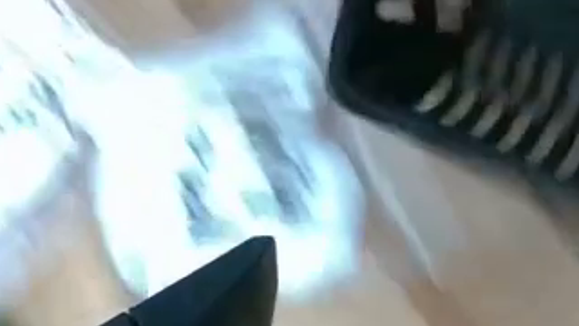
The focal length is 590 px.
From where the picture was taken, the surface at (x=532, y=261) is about 14.6 cm away.
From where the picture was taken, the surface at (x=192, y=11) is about 20.5 cm away.
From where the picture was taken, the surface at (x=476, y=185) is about 15.5 cm away.
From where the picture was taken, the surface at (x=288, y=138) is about 15.9 cm away.
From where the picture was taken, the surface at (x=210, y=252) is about 16.2 cm away.
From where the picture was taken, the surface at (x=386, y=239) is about 16.1 cm away.
